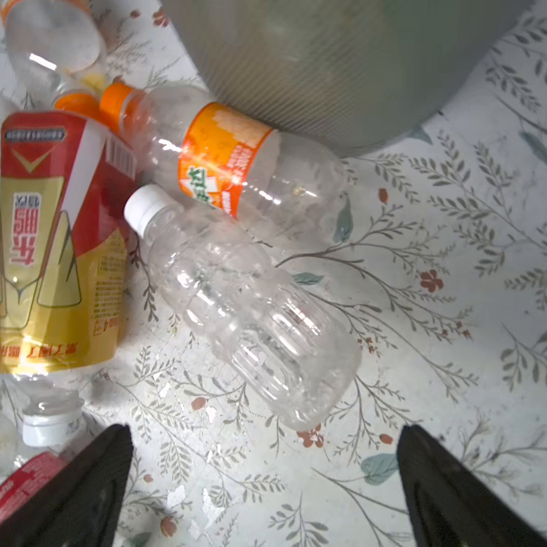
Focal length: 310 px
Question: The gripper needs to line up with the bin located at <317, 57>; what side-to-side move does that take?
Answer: Right: 2.5 cm

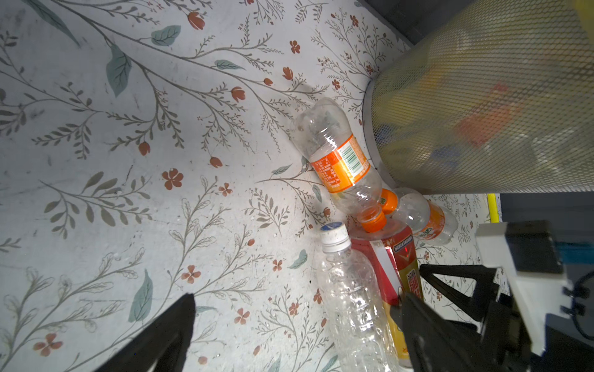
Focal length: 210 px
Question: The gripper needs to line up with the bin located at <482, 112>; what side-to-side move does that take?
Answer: Right: 18.4 cm

